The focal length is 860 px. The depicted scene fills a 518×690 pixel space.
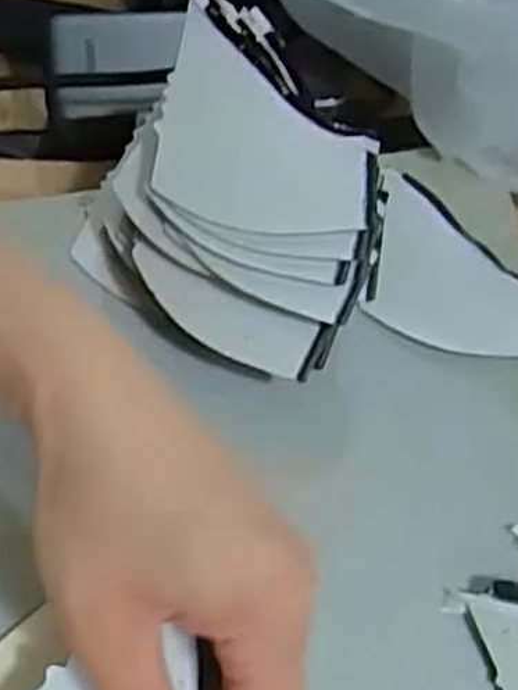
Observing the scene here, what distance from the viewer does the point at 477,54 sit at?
1.065ft

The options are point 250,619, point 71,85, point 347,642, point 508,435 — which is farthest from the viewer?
point 71,85

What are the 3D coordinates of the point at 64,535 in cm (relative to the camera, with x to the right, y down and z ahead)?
(-4.9, 4.8, 21.4)

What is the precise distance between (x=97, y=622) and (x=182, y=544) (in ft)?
0.10

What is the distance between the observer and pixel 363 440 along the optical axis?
0.32 metres

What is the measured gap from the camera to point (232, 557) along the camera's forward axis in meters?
0.21

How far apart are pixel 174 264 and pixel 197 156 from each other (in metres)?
0.04

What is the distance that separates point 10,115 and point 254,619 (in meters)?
0.29

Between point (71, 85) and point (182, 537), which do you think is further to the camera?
point (71, 85)

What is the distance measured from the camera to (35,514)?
216 millimetres

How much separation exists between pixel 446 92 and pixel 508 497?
16.0 cm

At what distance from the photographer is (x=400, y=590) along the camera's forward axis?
291 millimetres

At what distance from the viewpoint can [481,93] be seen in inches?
13.37

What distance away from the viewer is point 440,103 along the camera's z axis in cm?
35.4

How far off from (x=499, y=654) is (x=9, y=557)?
17.0cm

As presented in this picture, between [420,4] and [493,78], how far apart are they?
1.53 inches

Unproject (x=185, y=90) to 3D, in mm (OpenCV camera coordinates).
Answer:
(-25, -88, 309)

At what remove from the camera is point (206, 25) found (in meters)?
0.31

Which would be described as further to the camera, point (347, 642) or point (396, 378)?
point (396, 378)

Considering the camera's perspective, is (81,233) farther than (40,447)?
Yes

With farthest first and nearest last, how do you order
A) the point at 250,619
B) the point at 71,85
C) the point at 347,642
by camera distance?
the point at 71,85 > the point at 347,642 > the point at 250,619

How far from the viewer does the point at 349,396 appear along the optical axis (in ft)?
1.07

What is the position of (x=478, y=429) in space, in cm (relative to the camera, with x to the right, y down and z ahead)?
(8.3, 3.2, 32.3)
